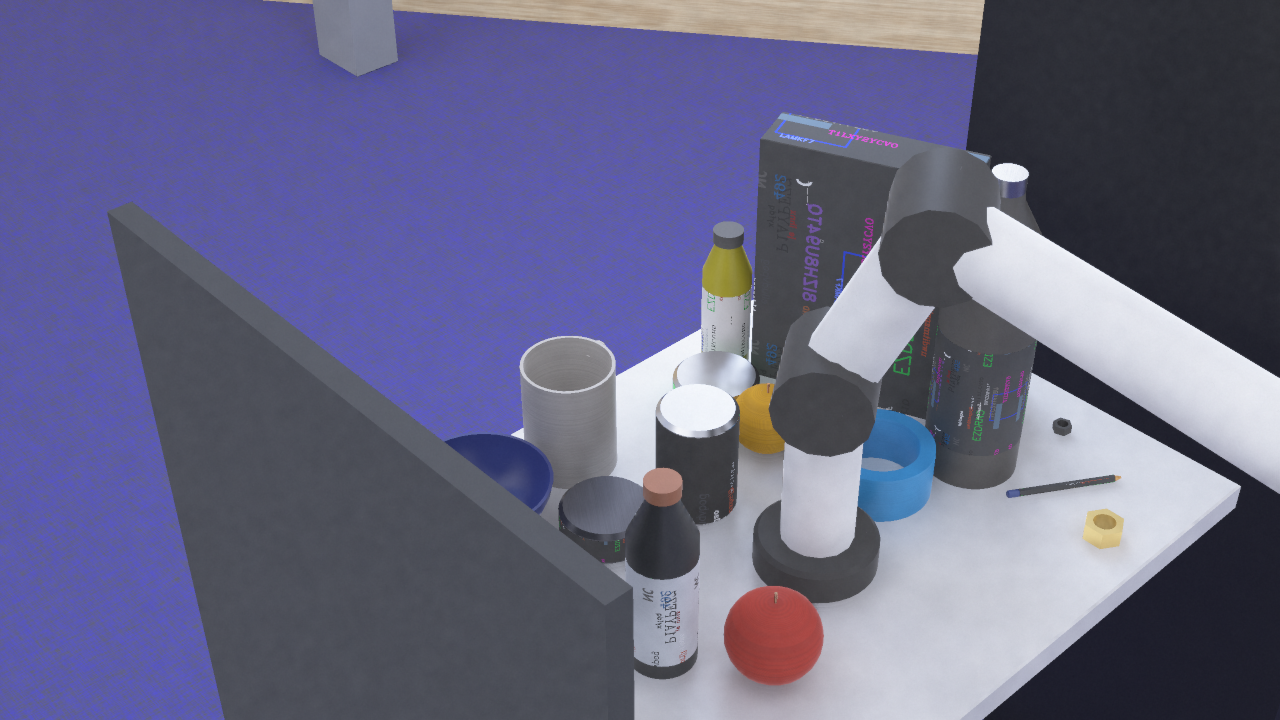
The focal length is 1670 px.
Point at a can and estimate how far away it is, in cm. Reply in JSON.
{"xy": [700, 448], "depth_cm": 144.3}
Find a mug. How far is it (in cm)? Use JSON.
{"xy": [571, 416], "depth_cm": 149.2}
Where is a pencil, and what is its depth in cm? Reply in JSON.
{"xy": [1062, 486], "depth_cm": 153.3}
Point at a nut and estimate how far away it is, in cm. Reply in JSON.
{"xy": [1062, 426], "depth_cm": 161.1}
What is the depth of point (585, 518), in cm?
145.9
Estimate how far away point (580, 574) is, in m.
0.899
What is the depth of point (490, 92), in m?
3.952
